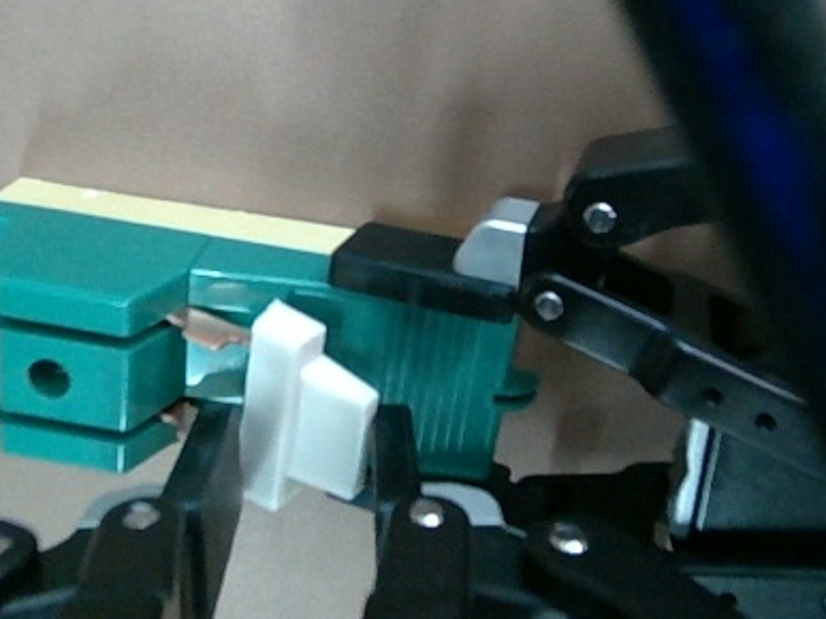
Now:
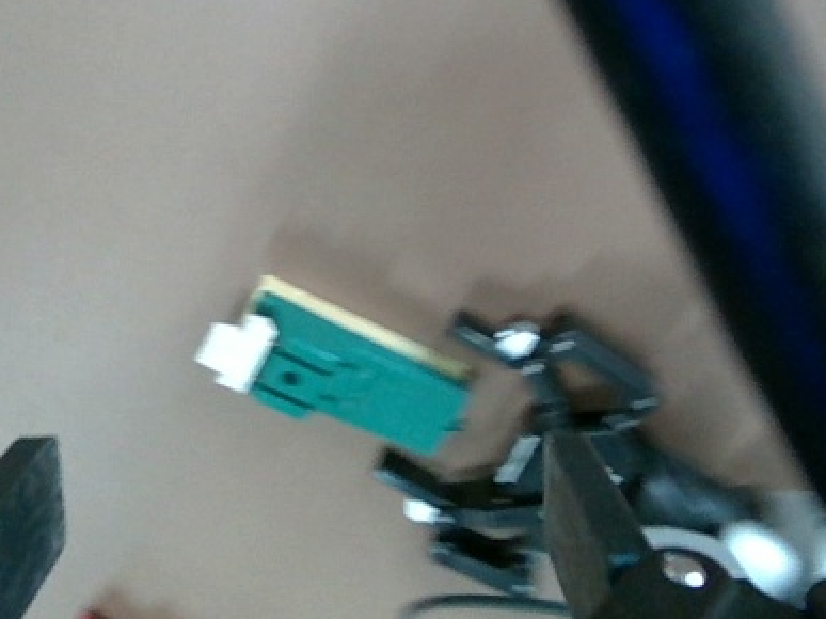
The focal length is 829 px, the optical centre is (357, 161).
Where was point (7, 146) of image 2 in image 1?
out of view
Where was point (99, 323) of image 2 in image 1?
out of view
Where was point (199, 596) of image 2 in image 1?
out of view
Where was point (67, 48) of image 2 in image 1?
out of view
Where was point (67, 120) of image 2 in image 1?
out of view
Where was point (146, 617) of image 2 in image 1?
out of view
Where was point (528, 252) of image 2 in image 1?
out of view
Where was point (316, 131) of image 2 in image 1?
out of view
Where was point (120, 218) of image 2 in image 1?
out of view
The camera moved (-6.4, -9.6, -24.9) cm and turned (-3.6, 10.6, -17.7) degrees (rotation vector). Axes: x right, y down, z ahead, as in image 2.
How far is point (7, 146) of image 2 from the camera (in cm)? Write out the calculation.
In image 1: out of view, so can't triangulate
Depth by eye ≈ 40.8 cm
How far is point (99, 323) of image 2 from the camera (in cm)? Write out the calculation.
In image 1: out of view, so can't triangulate
Depth by eye ≈ 44.0 cm
